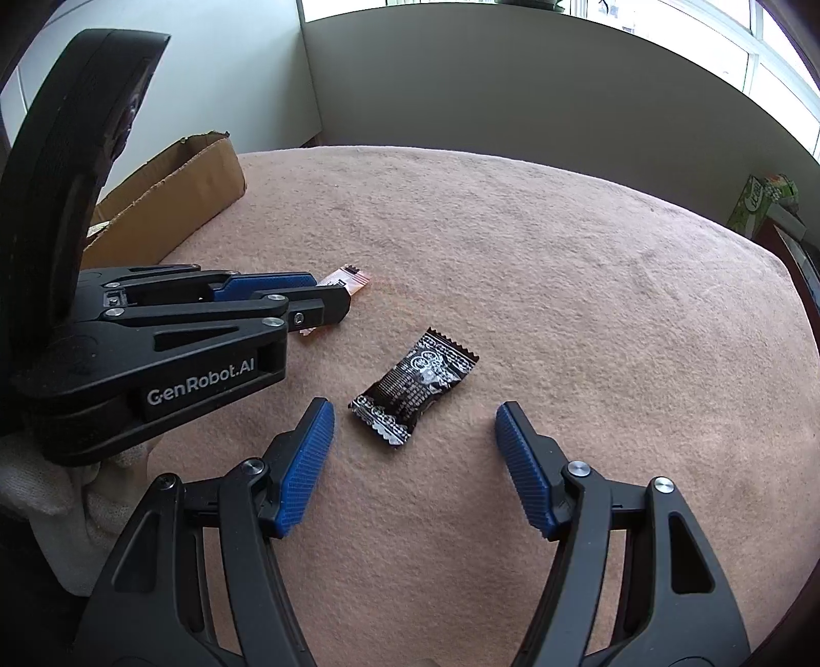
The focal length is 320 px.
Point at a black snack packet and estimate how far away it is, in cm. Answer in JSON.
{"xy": [415, 392], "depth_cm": 12.2}
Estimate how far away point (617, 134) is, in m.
0.473
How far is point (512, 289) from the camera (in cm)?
16.0
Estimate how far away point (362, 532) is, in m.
0.096
